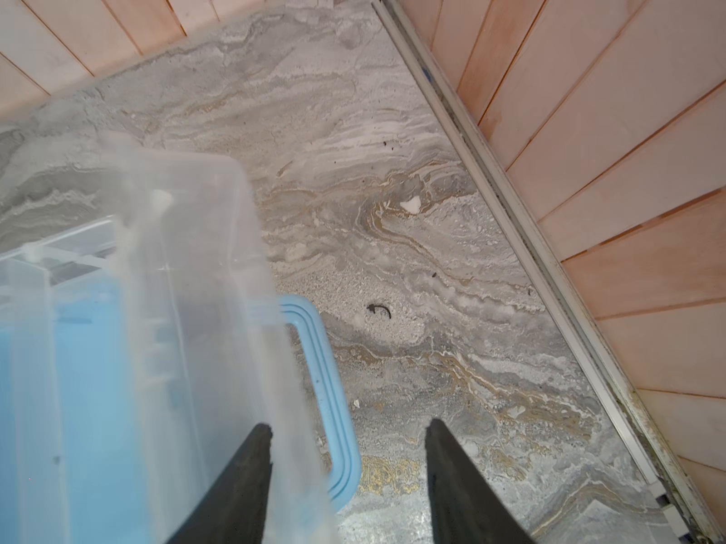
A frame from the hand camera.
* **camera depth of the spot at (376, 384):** 28.7 centimeters
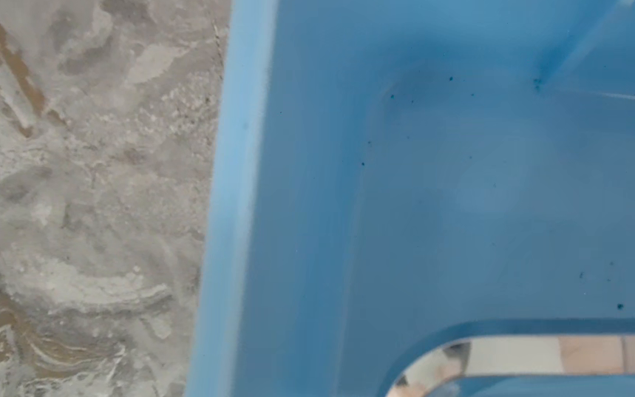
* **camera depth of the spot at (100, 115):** 15.9 centimeters
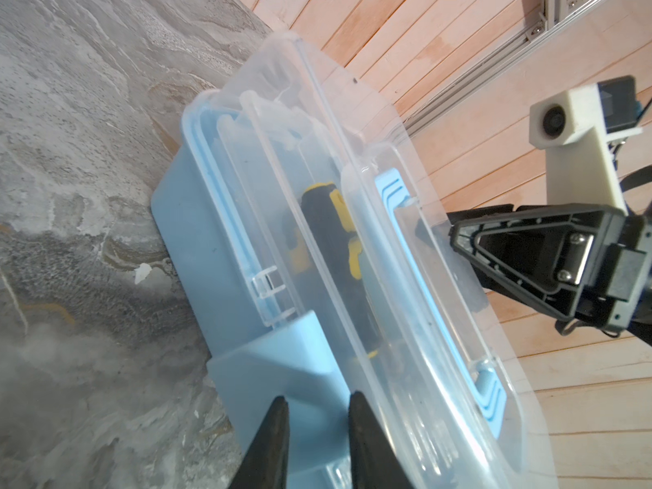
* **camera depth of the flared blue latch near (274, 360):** 10.4 centimeters
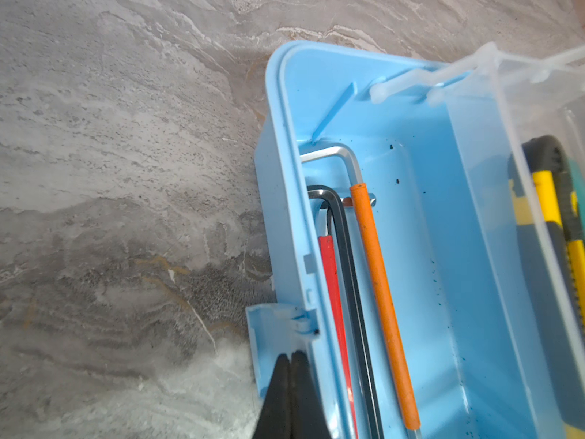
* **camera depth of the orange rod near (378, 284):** 16.7 centimeters
